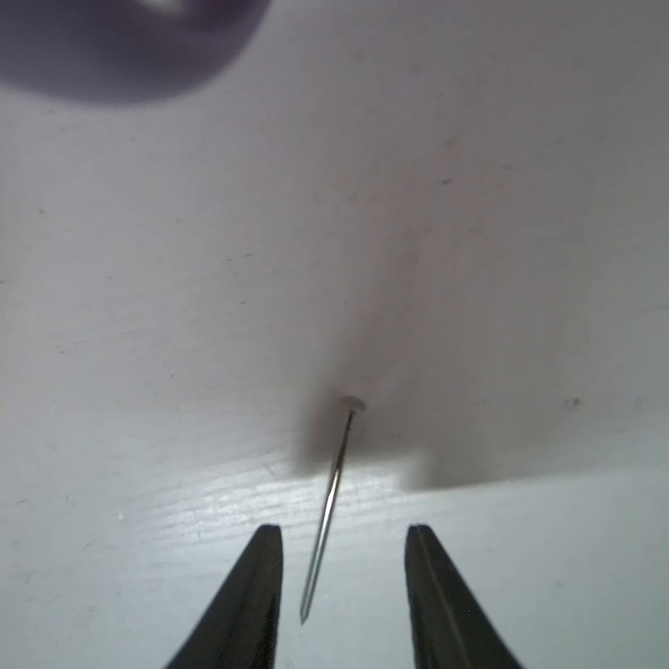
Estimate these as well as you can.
> Before grasping the purple mug at pixel (66, 47), does the gripper need to go left?
Yes.
> 4 inches forward along the gripper axis — would that still leave it short of the purple mug at pixel (66, 47)?
No.
> the single nail at pixel (333, 493) less than 1.1 inches from the end effector fingertips
Yes.
